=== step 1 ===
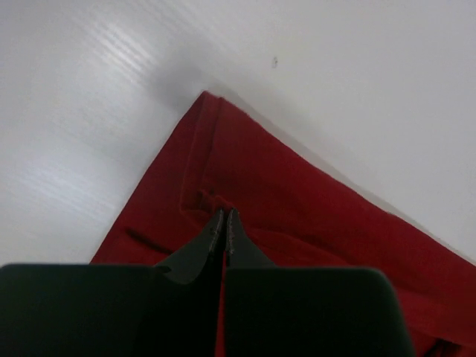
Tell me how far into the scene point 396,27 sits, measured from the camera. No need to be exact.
224 mm
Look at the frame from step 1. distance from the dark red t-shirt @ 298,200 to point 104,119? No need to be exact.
156 mm
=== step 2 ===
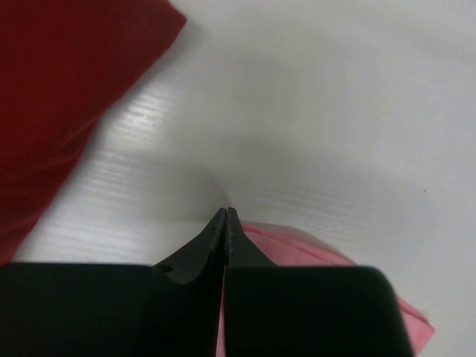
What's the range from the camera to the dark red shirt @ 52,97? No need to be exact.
111 mm
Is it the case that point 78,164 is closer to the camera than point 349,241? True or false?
true
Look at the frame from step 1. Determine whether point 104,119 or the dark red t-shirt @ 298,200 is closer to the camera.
point 104,119
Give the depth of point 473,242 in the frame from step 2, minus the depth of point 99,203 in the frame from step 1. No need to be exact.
-34 mm
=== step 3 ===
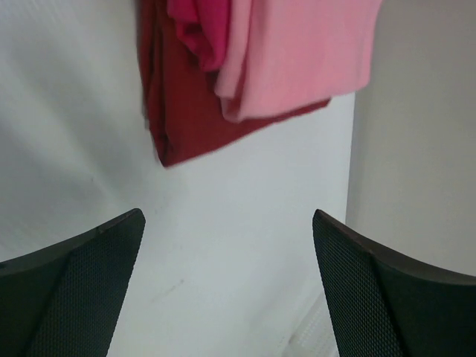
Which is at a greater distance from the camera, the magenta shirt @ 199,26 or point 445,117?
point 445,117
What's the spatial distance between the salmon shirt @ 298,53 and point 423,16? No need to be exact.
292 mm
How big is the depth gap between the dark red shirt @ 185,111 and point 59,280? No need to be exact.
120 mm
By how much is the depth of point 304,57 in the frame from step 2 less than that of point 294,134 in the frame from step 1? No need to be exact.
97 mm
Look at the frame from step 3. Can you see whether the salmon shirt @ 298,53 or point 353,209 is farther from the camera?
point 353,209
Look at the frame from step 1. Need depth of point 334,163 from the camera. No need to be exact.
249 mm
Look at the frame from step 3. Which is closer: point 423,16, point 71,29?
point 71,29
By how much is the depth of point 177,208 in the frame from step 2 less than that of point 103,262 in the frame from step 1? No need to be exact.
78 mm
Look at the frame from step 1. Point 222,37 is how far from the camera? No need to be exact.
200 mm
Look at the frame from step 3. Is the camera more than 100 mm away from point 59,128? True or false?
true
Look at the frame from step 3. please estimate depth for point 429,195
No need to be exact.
545 mm
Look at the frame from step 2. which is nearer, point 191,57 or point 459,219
point 191,57
